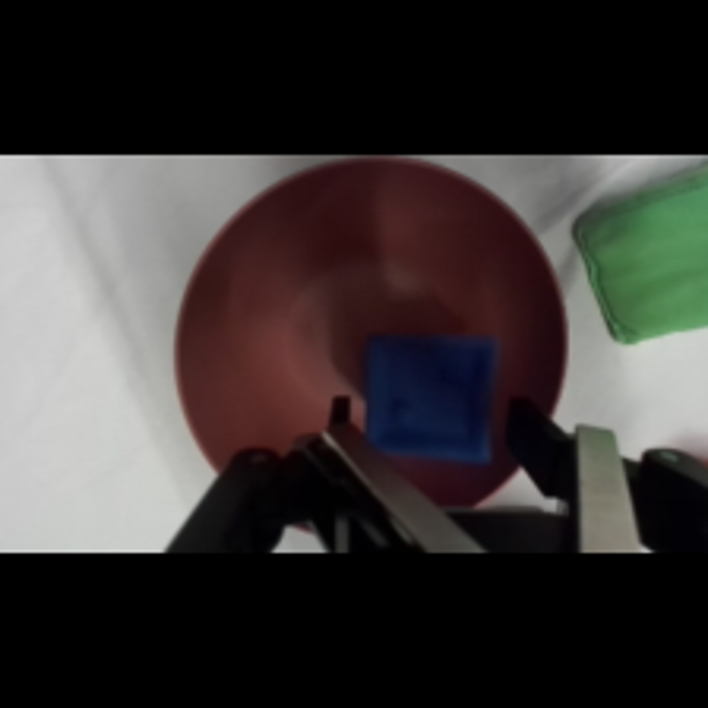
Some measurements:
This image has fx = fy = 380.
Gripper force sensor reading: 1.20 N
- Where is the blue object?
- The blue object is in the reddish bowl.
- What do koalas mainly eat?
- Koalas mainly eat eucalyptus leaves.
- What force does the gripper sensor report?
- The gripper sensor reports 1.20 N.
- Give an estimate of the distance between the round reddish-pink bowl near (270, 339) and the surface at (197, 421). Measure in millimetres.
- 62 mm.
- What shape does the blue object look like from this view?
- The blue object looks square.
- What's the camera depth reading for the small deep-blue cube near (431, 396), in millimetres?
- 181 mm.
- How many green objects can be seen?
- There is one green object.
